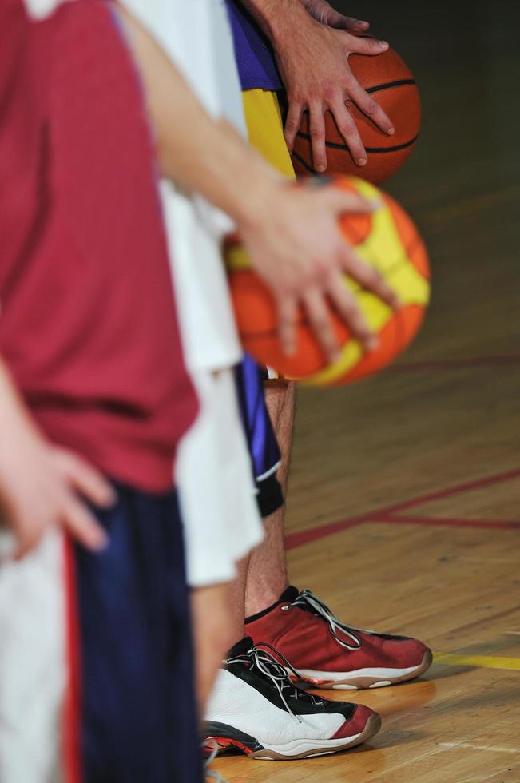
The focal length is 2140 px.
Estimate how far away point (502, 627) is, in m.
3.585
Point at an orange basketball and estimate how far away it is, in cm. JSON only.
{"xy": [390, 325], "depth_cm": 238.8}
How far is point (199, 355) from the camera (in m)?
2.332
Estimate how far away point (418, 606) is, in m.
3.781
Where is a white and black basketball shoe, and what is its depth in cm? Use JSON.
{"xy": [277, 711], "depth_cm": 321.0}
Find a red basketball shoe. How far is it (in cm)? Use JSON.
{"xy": [335, 645], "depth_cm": 346.0}
